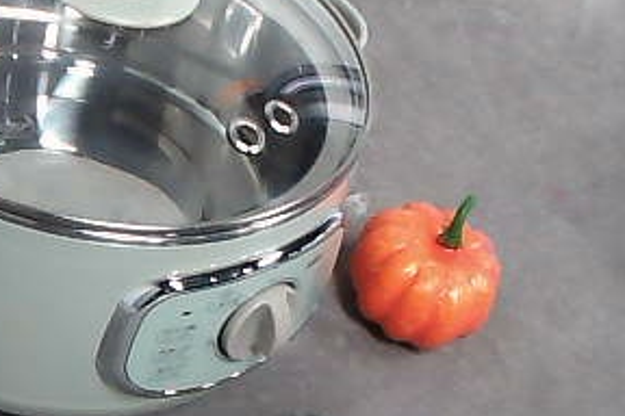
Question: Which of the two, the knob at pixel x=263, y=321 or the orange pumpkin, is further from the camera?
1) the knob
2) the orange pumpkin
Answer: 2

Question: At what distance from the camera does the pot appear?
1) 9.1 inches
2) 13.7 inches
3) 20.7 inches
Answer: 3

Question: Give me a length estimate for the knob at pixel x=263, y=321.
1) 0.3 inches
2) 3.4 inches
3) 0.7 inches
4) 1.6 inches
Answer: 4

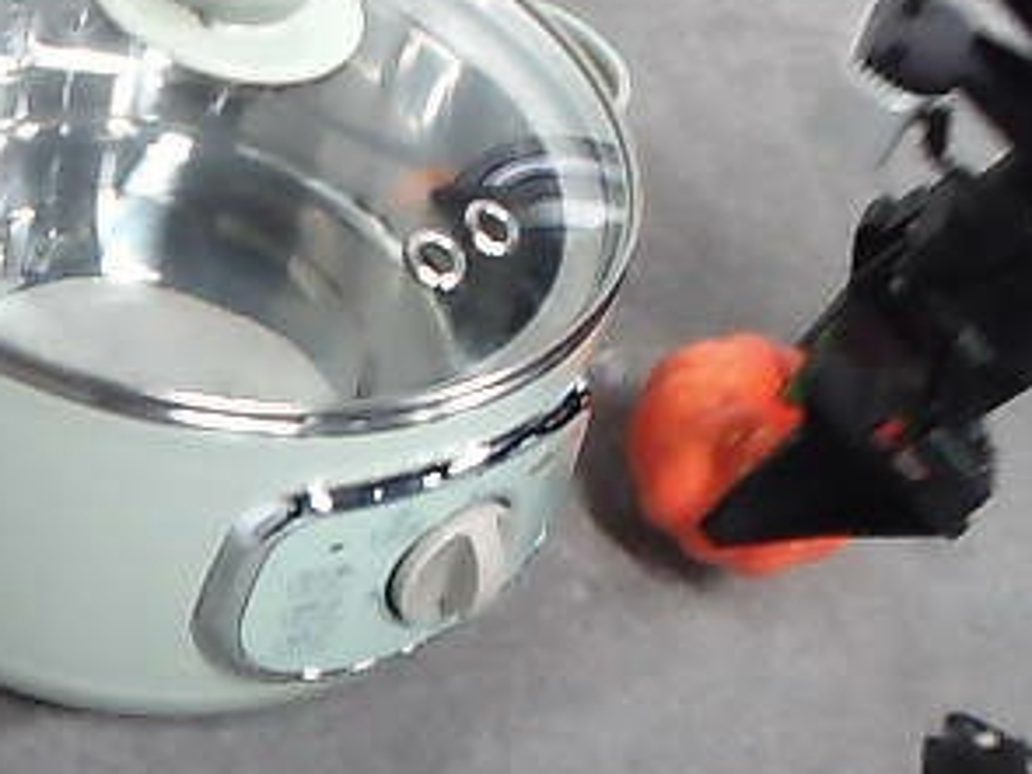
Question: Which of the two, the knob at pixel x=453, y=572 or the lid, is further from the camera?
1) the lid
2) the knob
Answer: 1

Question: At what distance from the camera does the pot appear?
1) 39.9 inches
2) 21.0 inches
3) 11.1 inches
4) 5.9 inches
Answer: 2

